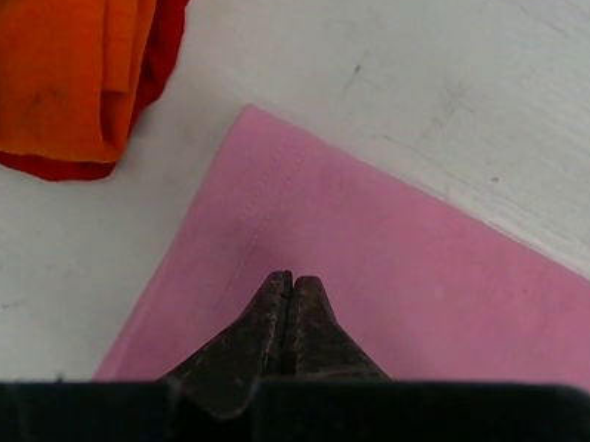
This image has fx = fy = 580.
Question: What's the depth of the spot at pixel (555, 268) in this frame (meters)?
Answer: approximately 0.174 meters

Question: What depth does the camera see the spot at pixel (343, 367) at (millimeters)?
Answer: approximately 87 millimeters

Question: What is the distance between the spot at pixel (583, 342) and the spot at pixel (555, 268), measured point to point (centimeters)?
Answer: approximately 2.4 centimeters

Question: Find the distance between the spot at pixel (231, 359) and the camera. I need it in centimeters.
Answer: approximately 9.0 centimeters

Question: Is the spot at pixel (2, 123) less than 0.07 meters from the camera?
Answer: no

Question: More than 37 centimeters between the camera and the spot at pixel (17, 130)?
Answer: no

